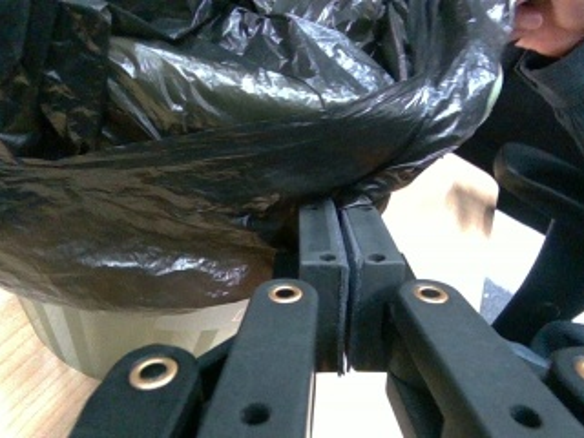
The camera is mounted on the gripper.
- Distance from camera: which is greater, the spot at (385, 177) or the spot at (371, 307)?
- The spot at (385, 177).
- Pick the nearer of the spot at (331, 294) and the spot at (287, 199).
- The spot at (331, 294).
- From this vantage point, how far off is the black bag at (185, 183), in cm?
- 9.3 centimetres.
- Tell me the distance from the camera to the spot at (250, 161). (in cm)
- 9.4 centimetres.
